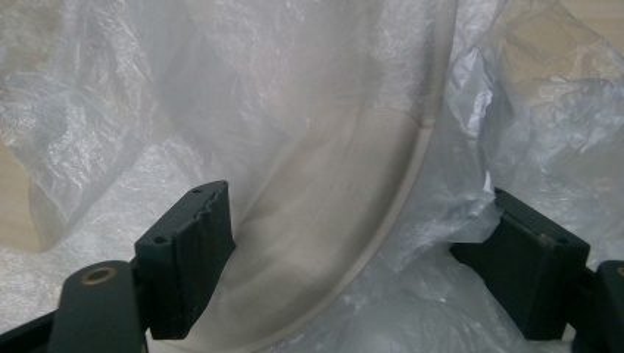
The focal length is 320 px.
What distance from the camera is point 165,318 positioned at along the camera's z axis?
70 millimetres

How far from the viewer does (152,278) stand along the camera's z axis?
6.7 centimetres

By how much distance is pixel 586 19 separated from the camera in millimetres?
165

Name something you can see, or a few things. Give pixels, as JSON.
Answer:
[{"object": "plastic bag", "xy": [309, 147]}, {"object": "smooth off-white ring", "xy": [402, 193]}]

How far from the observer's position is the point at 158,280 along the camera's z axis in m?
0.07

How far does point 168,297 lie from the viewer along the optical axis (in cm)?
6.8

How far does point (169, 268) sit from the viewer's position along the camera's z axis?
6.7 cm

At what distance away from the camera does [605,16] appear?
0.16 metres
